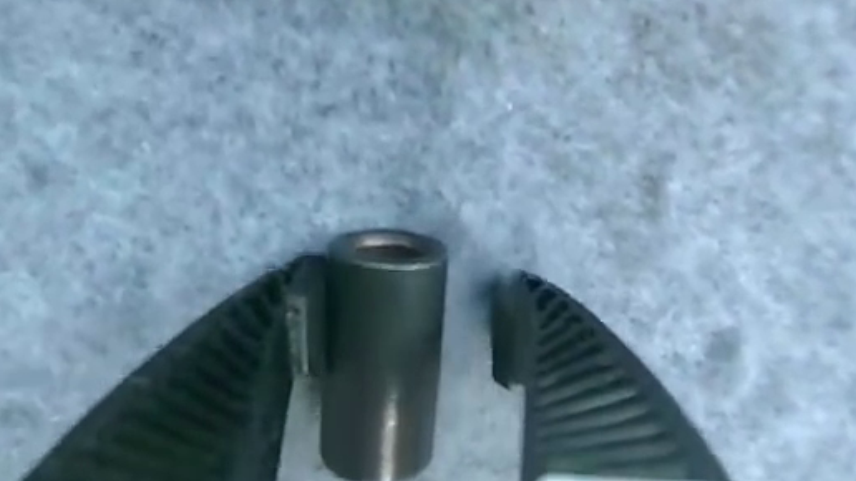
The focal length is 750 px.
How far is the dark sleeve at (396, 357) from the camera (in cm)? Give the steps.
Physical span ≈ 1.7 cm
Opposite edges: (324, 351), (440, 362)
Span in pixels = √((440 − 324)² + (362 − 351)²) = 117 px
Depth = focal length × physical span / span in pixels = 750 × 1.7 / 117 = 10.9 cm
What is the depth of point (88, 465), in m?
0.080
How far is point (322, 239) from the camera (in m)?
0.118
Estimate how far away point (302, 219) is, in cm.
11.7
